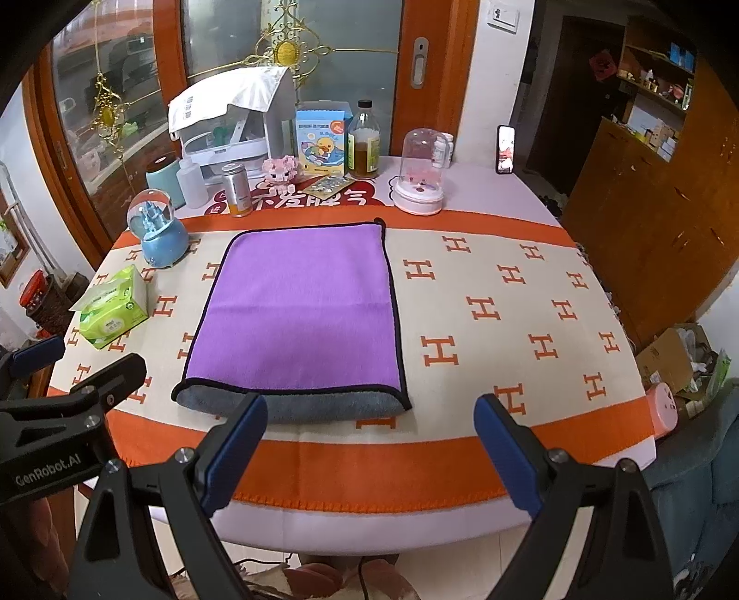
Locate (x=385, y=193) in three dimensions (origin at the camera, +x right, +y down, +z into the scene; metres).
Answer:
(0.034, -0.279, 0.595)

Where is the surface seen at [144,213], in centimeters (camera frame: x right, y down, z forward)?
(-40.3, -18.6, 36.0)

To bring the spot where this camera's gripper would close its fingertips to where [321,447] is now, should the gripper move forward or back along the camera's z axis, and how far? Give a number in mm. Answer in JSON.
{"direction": "forward", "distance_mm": 157}

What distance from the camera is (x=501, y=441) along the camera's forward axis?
0.291 ft

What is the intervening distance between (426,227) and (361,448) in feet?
1.352

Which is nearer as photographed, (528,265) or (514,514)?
(514,514)

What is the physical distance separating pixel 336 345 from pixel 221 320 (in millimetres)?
176

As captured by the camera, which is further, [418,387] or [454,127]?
[454,127]

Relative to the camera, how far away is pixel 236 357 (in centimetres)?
33.8

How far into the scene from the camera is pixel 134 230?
0.360m

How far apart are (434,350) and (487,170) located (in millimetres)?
683

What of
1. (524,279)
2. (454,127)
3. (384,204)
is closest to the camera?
(524,279)

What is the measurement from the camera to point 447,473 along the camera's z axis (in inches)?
10.70

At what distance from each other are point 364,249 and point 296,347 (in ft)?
0.665

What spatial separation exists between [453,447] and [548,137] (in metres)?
3.368

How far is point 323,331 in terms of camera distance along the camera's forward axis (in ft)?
1.210

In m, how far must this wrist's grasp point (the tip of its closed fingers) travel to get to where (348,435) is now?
0.194

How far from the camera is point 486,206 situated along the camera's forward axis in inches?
23.29

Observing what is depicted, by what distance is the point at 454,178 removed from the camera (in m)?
0.668

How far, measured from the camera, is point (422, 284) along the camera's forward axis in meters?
0.432

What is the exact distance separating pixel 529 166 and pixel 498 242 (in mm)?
3140

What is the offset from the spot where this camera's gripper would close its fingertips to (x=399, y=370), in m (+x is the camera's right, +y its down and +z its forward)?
(0.034, 0.029, 0.213)

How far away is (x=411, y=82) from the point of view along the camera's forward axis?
563 millimetres

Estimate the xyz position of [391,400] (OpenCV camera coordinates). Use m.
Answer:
(0.023, 0.091, 0.299)

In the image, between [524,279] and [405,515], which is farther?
[524,279]

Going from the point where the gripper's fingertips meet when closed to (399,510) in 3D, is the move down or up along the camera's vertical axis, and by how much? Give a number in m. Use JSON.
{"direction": "down", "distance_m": 0.168}

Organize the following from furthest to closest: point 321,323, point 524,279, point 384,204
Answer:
point 384,204 → point 524,279 → point 321,323
